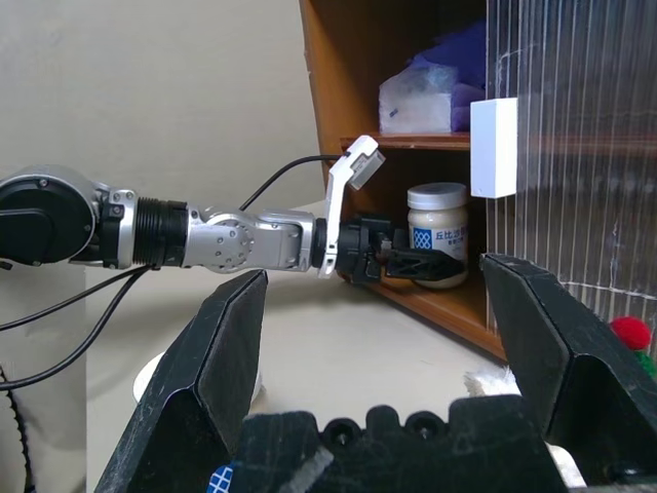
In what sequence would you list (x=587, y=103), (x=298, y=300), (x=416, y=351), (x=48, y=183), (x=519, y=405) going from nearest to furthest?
(x=519, y=405), (x=587, y=103), (x=48, y=183), (x=416, y=351), (x=298, y=300)

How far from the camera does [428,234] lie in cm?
34.2

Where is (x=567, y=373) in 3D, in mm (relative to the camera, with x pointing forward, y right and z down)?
(67, 40, 21)

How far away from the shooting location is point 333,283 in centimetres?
46.0

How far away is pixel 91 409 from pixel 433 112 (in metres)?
0.34

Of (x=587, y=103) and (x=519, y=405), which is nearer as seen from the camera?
(x=519, y=405)

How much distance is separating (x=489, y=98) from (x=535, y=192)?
2.50 inches

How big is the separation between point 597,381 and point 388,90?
34.8 centimetres

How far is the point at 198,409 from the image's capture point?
0.221ft

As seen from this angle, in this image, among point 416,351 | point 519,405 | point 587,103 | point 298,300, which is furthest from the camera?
point 298,300

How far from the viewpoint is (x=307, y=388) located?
0.28 m

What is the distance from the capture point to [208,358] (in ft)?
0.23

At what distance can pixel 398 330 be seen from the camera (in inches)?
14.06

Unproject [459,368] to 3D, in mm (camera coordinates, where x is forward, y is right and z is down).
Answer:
(296, 98, 89)

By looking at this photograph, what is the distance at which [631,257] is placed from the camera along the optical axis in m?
0.20

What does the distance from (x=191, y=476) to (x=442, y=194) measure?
30.1 centimetres

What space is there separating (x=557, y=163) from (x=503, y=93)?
51mm

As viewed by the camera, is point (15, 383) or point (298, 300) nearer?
point (15, 383)

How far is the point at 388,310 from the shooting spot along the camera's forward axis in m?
0.39

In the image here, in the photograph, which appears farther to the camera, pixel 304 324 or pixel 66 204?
pixel 304 324

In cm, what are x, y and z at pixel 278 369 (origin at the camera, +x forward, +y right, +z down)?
(30.8, -3.5, 9.4)

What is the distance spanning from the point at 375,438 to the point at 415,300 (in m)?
0.31

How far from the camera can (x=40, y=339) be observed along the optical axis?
0.89m
